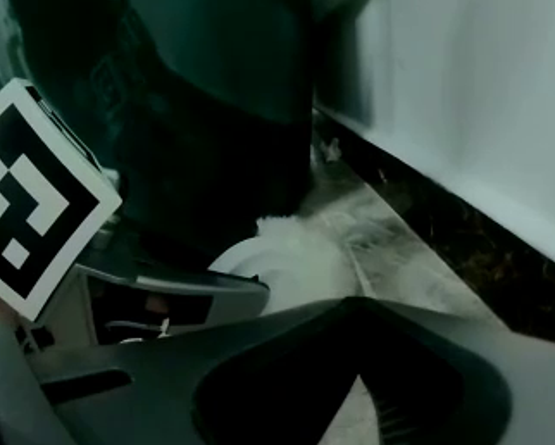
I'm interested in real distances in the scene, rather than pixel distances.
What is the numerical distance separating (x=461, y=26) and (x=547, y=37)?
0.265 ft

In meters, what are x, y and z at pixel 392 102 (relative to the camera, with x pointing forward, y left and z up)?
(0.292, -0.145, 0.157)

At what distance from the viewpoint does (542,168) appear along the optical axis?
0.348ft

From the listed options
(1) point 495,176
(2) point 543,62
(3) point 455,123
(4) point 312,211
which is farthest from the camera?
(4) point 312,211

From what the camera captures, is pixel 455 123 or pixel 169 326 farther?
pixel 455 123

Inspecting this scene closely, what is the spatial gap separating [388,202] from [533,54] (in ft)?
0.974

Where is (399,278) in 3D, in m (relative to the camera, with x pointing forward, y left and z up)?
(0.264, -0.128, -0.065)

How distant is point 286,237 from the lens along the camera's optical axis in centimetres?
21.3

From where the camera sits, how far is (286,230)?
0.219 meters

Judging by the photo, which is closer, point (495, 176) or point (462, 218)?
point (495, 176)

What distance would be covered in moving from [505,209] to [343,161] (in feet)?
1.478

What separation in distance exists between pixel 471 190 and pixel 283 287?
0.177 metres

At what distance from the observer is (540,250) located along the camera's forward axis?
11.4 cm

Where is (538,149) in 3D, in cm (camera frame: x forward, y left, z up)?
(10.4, -16.0, 4.1)

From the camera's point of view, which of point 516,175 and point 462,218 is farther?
point 462,218

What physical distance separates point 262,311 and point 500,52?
24.6 centimetres

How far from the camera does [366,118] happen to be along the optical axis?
1.321 feet

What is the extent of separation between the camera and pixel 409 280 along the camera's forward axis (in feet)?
0.842

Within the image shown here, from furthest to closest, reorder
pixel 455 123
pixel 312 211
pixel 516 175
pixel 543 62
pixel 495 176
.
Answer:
pixel 312 211, pixel 455 123, pixel 495 176, pixel 516 175, pixel 543 62

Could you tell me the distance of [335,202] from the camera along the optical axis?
434mm

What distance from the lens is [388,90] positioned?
29.1 cm

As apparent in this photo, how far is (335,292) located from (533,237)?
147 mm

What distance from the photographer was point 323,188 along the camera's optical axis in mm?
487
